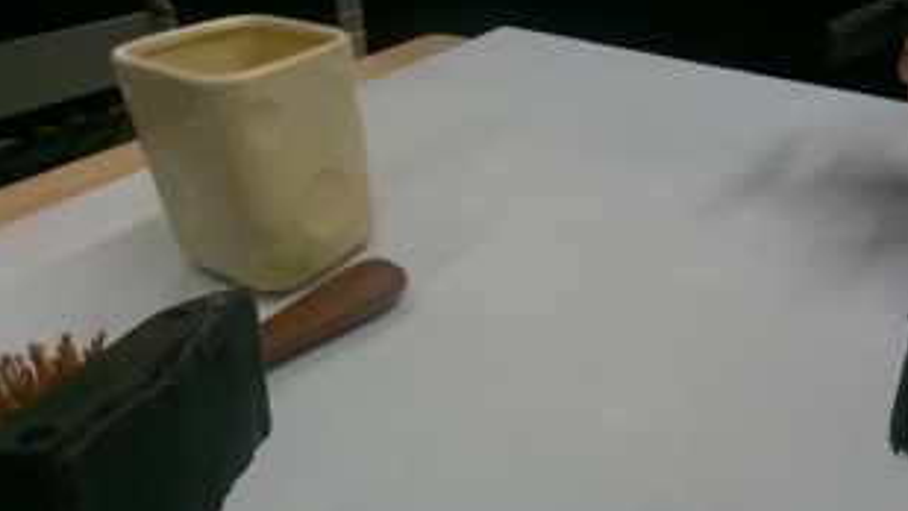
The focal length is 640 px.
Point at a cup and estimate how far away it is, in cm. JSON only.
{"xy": [236, 83], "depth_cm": 24.6}
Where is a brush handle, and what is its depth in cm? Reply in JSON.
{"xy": [354, 298], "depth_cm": 28.7}
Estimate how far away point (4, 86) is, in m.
1.455
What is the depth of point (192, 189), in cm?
28.6
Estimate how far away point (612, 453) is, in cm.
23.9
